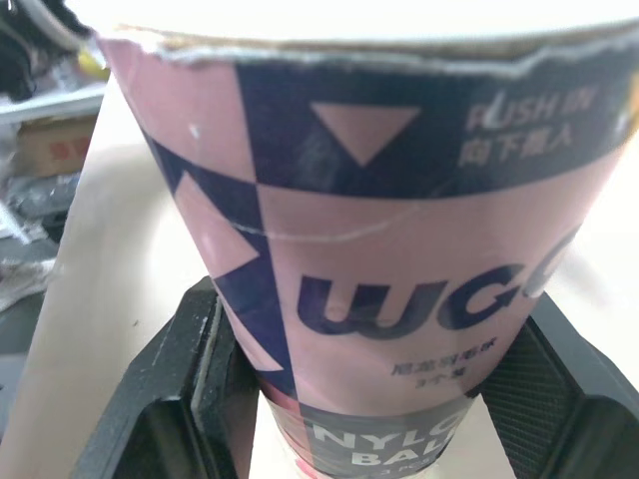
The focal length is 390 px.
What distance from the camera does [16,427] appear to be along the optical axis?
164mm

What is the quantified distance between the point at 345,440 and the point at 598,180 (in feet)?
0.179

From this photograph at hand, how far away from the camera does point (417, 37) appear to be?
0.032m

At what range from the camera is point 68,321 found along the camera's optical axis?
0.663ft

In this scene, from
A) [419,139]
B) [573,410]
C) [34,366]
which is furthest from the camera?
[34,366]

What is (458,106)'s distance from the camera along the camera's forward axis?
3.3 cm

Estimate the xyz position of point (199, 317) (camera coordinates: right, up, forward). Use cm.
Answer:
(-2.1, -1.3, 6.6)

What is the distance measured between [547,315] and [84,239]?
0.864 feet

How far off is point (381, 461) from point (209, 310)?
0.042m

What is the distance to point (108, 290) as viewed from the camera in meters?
0.217

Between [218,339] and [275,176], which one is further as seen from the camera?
[218,339]

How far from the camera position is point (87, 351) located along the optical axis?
190mm

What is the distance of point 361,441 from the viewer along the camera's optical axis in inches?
2.60

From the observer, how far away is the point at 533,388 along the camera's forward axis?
6.3 centimetres

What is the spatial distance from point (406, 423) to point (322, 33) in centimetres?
5.7

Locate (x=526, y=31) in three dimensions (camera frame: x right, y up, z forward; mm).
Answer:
(17, 17, 32)

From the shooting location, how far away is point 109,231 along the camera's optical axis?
0.254 metres

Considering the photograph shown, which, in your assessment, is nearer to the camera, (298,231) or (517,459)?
(298,231)

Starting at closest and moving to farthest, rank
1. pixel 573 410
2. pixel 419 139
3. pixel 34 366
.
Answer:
1. pixel 419 139
2. pixel 573 410
3. pixel 34 366

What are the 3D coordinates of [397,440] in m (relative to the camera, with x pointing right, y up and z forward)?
(0.013, -0.034, 0.066)

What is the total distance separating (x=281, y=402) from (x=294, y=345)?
0.063 feet

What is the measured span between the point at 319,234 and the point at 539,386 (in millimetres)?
47
